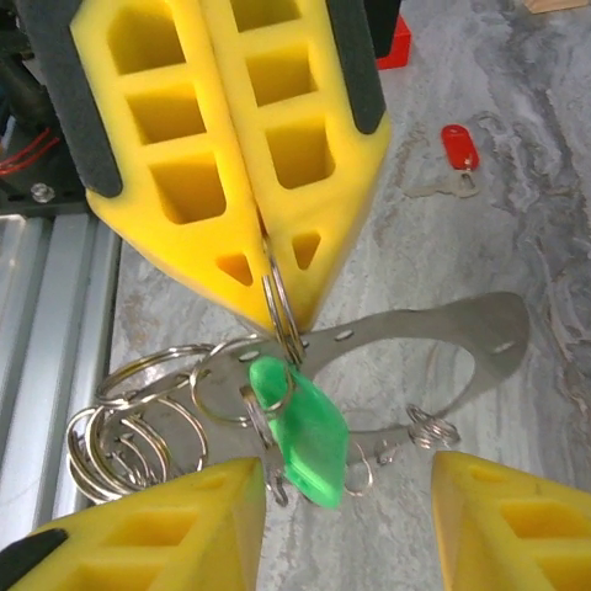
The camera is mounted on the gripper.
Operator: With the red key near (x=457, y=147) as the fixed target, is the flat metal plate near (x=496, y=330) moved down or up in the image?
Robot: up
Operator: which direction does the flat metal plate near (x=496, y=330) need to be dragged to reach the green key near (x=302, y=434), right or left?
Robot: left
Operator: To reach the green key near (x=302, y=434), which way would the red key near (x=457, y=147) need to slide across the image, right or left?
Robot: left
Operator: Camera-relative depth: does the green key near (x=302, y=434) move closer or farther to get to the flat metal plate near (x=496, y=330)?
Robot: farther
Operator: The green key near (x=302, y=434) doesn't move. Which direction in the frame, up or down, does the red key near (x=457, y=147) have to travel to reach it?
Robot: down
